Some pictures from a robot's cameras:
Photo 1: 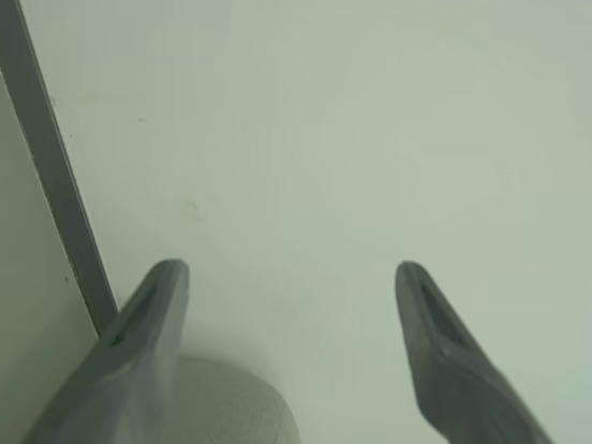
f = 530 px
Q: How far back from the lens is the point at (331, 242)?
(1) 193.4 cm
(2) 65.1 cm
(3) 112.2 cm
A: 2
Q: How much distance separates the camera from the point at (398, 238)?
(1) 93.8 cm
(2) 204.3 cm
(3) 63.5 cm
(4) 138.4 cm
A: 3
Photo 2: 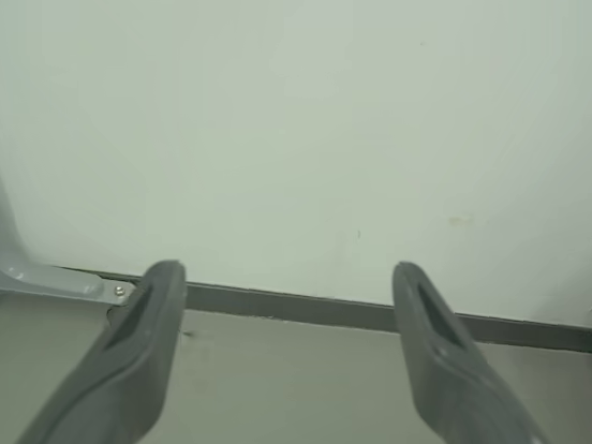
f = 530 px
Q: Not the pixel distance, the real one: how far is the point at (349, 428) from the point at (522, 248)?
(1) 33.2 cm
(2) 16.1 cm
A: 1
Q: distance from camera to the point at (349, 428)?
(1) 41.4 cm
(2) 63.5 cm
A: 2
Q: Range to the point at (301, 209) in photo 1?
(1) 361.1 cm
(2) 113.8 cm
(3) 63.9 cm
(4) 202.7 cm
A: 3
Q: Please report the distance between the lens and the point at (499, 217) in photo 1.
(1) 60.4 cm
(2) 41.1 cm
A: 1
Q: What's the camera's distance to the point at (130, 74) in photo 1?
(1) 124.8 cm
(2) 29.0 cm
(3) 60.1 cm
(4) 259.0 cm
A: 3
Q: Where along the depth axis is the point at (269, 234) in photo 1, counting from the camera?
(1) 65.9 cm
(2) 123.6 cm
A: 1
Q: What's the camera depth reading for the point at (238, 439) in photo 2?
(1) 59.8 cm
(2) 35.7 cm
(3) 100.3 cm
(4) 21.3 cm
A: 1
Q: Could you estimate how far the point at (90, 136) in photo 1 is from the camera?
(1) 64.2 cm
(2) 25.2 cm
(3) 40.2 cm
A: 1
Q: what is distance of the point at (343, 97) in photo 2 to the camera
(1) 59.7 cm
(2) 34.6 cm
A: 1
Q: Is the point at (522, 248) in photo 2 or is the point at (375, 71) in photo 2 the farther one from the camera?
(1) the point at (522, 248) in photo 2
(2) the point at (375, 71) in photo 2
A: 1
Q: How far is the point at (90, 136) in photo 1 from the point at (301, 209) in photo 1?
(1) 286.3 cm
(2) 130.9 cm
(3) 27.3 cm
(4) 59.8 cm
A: 3
